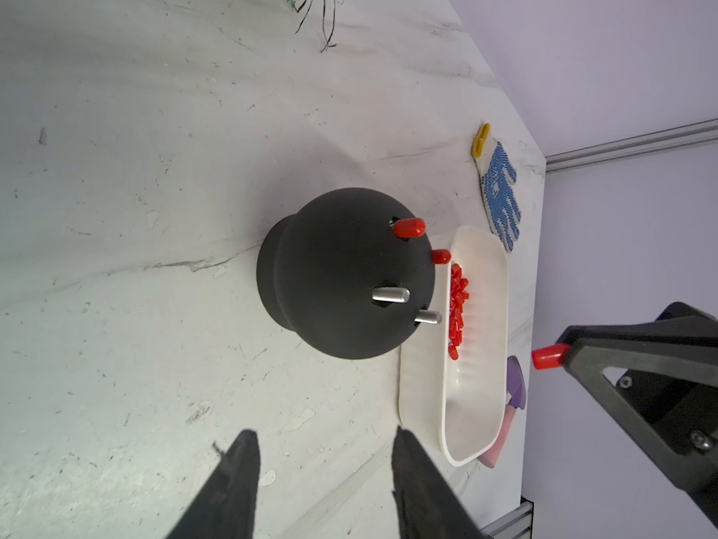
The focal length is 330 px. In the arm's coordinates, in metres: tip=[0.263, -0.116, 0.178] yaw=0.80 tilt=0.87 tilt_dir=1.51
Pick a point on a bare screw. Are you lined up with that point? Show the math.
Bare screw: pixel (702, 442)
Going straight down, the gripper lands at: (167, 358)
Error right in the picture ≈ 0.158 m
Error up in the picture ≈ -0.024 m
Picture right, in the arm's axes = (cos(yaw), sin(yaw)) = (cos(0.80), sin(0.80)) = (0.697, 0.717)
Picture up, in the arm's axes = (-sin(yaw), cos(yaw)) = (-0.717, 0.697)
Move = error right × picture right + error up × picture up = 0.158 × (0.697, 0.717) + (-0.024) × (-0.717, 0.697) = (0.127, 0.097) m
Goal = tip + move = (0.263, -0.116) + (0.127, 0.097) = (0.390, -0.019) m
Distance to move = √(0.127² + 0.097²) = 0.160 m
Lined up (within 0.02 m)? 0.160 ≥ 0.02, so no
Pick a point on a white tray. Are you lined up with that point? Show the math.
White tray: pixel (436, 400)
Going straight down, the gripper lands at: (167, 358)
Error right in the picture ≈ 0.238 m
Error up in the picture ≈ -0.066 m
Picture right, in the arm's axes = (cos(yaw), sin(yaw)) = (cos(0.80), sin(0.80)) = (0.697, 0.717)
Picture up, in the arm's axes = (-sin(yaw), cos(yaw)) = (-0.717, 0.697)
Move = error right × picture right + error up × picture up = 0.238 × (0.697, 0.717) + (-0.066) × (-0.717, 0.697) = (0.213, 0.125) m
Goal = tip + move = (0.263, -0.116) + (0.213, 0.125) = (0.476, 0.009) m
Distance to move = √(0.213² + 0.125²) = 0.247 m
Lined up (within 0.02 m)? 0.247 ≥ 0.02, so no
